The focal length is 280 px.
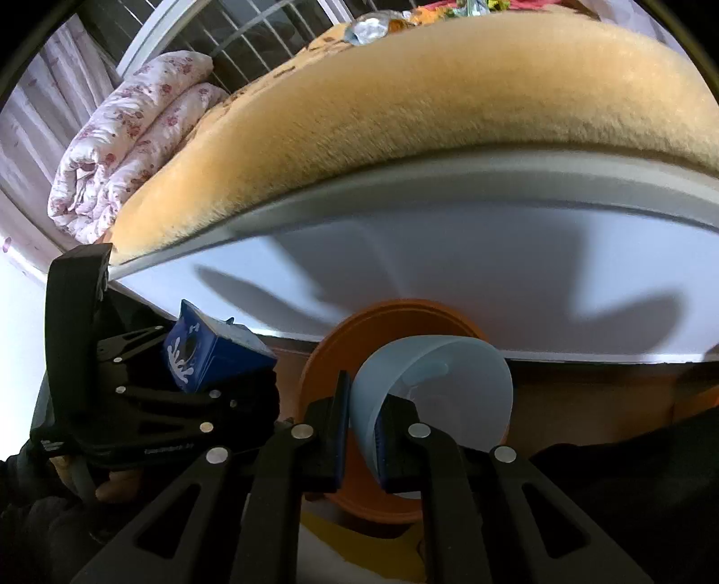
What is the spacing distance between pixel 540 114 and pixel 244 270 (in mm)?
352

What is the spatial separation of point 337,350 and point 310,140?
0.260 metres

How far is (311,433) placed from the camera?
0.256ft

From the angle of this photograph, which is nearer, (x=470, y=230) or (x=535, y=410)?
(x=470, y=230)

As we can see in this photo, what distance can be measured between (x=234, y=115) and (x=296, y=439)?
0.200 meters

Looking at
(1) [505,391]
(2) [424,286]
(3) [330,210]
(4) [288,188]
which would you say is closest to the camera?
(1) [505,391]

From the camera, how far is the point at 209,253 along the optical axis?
312 millimetres

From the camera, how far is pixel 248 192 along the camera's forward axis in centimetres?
14.9

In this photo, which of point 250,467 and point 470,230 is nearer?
point 250,467

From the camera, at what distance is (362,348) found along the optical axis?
14.32 inches

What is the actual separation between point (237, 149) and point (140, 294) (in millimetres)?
794

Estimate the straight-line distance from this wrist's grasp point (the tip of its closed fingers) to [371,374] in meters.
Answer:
0.022

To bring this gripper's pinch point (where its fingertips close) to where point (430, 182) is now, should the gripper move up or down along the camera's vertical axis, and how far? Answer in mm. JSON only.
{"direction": "up", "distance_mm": 102}

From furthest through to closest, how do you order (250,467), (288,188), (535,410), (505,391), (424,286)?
(535,410), (424,286), (288,188), (505,391), (250,467)

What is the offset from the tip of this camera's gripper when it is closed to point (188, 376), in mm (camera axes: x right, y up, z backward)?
(-106, -3, -11)

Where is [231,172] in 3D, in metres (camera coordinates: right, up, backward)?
(-0.080, 0.085, -0.140)

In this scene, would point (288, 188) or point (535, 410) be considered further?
point (535, 410)

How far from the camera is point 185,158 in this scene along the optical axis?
0.588 ft

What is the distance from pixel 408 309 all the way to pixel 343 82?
239 millimetres

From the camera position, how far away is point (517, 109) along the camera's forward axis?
0.072 meters

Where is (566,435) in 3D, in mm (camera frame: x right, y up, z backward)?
(361, -220, -350)

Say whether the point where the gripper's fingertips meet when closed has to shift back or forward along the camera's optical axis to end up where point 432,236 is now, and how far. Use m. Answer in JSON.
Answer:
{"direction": "forward", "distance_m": 0.070}

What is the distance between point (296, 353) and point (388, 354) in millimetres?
576

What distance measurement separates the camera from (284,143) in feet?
0.388

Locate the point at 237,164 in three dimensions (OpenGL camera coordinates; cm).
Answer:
(-7.4, 8.7, -13.5)

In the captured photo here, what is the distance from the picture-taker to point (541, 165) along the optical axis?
0.094 metres

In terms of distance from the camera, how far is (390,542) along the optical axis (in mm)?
264
